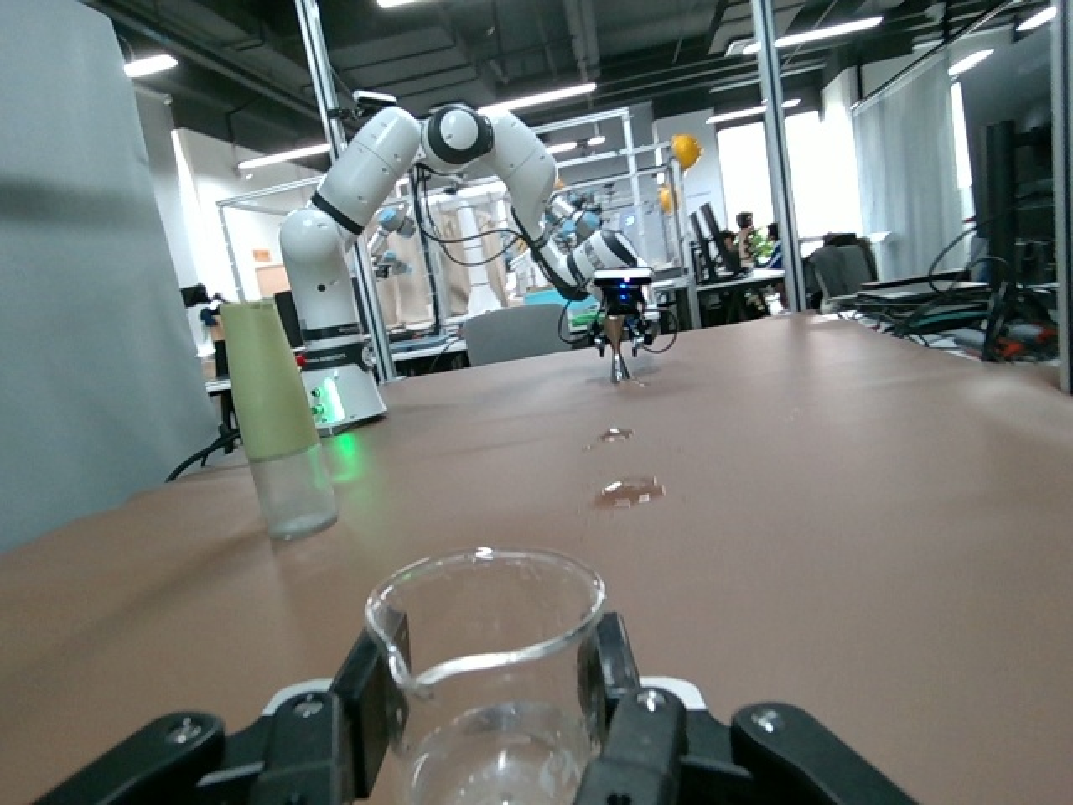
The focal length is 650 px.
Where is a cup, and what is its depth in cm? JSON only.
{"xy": [493, 720], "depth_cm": 13.2}
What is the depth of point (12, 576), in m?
0.682
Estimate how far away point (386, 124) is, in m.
1.167
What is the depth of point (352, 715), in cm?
11.9
